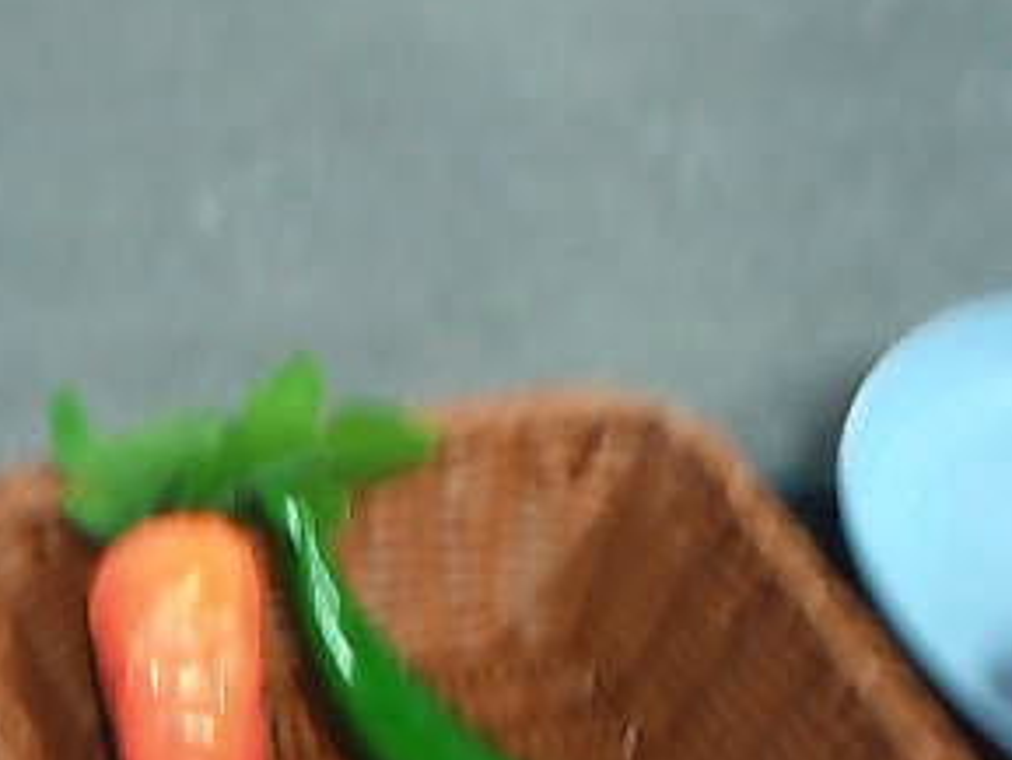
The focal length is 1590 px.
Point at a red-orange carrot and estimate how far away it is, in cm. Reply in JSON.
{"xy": [173, 607], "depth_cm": 32.8}
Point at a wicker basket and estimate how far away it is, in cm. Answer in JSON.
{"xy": [593, 579], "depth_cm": 40.4}
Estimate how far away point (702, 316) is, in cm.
53.8
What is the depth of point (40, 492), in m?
0.355
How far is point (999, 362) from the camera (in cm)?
49.5
